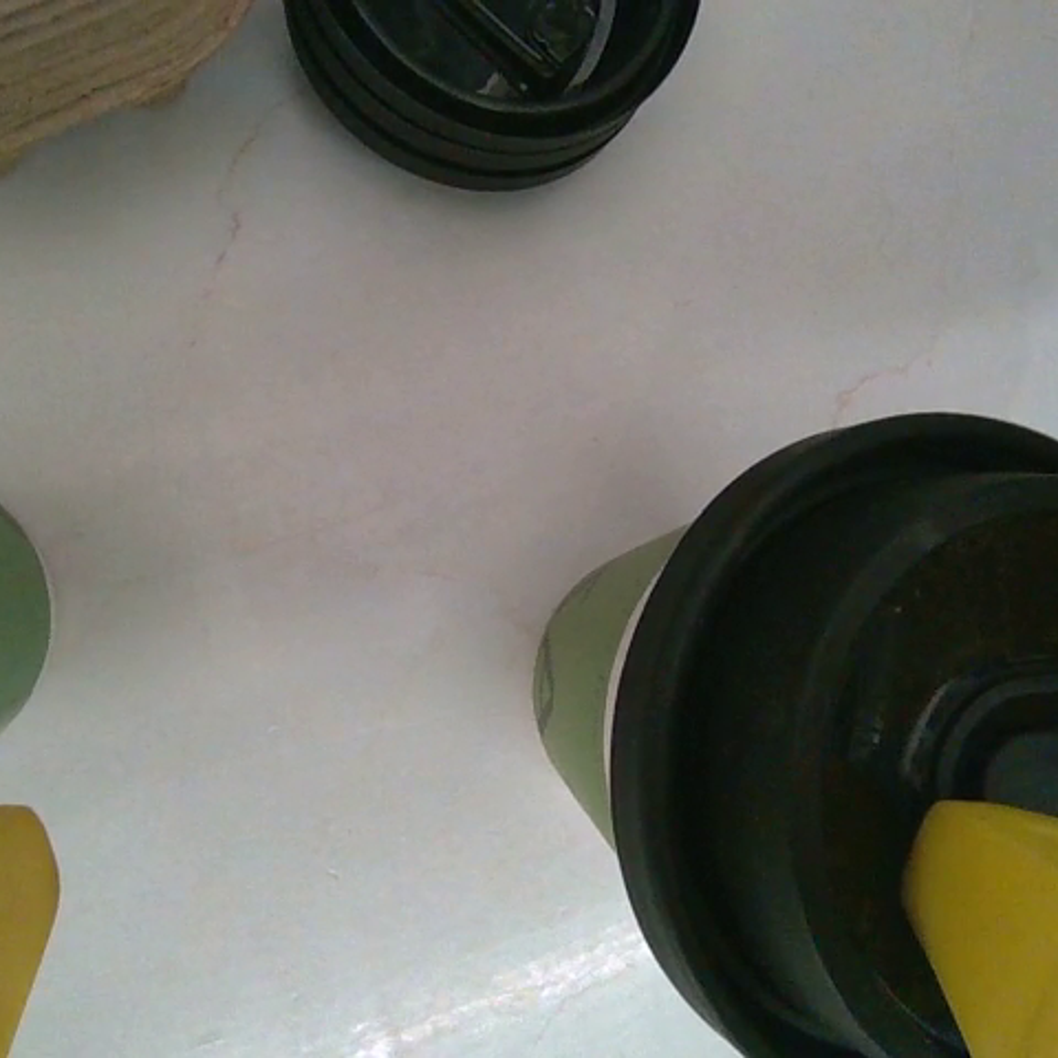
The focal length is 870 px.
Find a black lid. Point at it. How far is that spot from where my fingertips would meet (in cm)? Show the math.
Where the fingertips would meet: at (483, 850), depth ~ 9.4 cm
Black lid: at (479, 93), depth ~ 19.0 cm
Forward = object depth - fingertip depth = 19.0 - 9.4 = 9.6 cm
Right of the fingertips ~ 0.1 cm
Down from the fingertips ~ -13.0 cm
Total distance = sqrt(forward**2 + right**2 + down**2) = sqrt(9.6**2 + 0.1**2 + (-13.0)**2) = 16.2 cm
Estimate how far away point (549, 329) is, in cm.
22.0
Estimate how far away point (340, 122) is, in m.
0.216
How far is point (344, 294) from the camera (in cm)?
21.3
